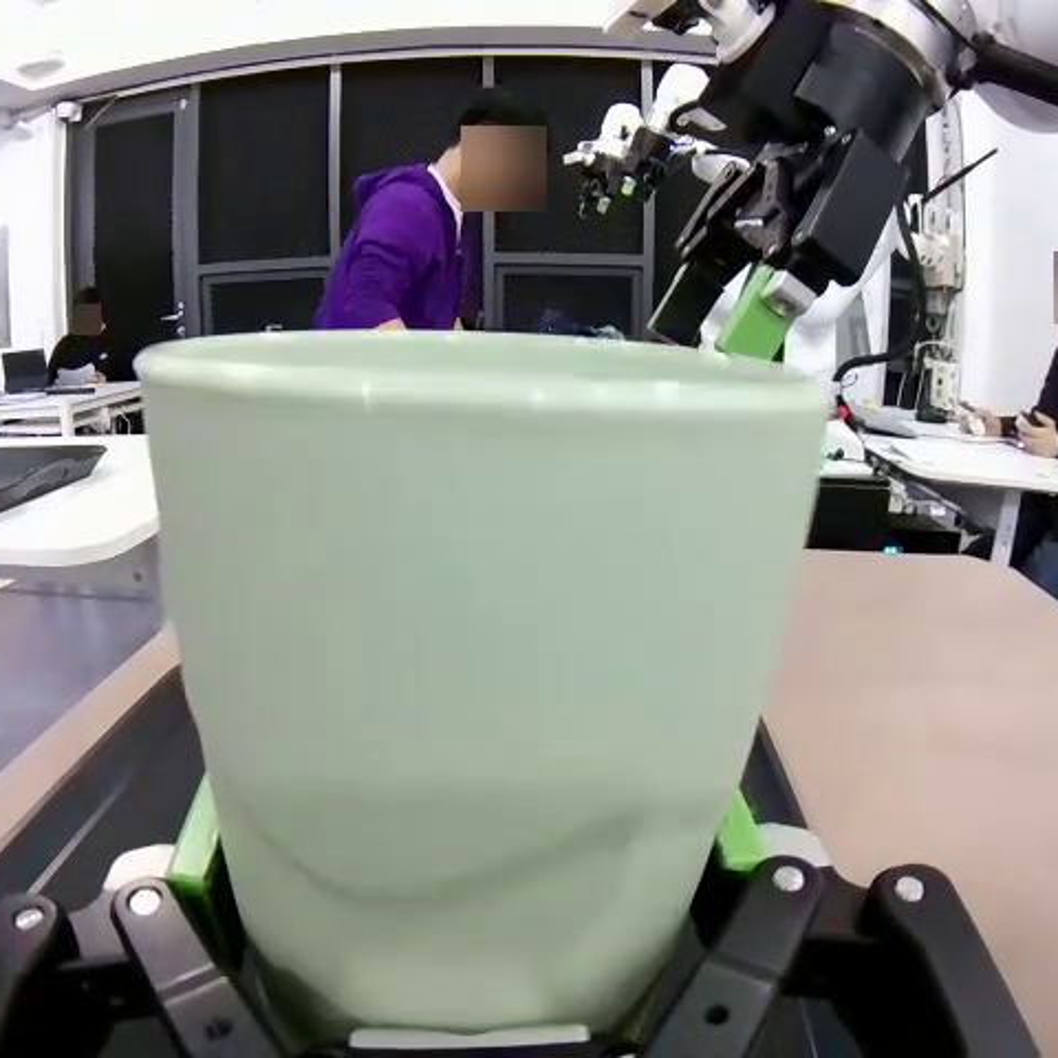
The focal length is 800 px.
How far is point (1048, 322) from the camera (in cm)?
309.7
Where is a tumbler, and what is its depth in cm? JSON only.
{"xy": [479, 660], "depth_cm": 7.0}
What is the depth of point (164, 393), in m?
0.070
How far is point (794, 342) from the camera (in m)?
1.560
